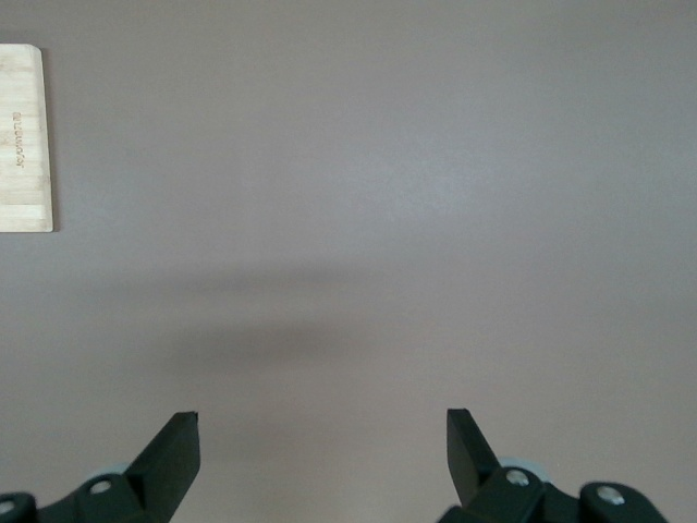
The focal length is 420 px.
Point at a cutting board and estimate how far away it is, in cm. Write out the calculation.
Location: (25, 171)
Opposite edges: (26, 45), (26, 231)
Size in pixels = 231 - 45 = 186 px
Physical size ≈ 24.1 cm
Depth = focal length · physical size / size in pixels = 420 · 24.1 / 186 = 54.4 cm
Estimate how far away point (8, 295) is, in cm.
58.9
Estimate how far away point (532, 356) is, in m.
0.59
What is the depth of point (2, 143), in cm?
55.2
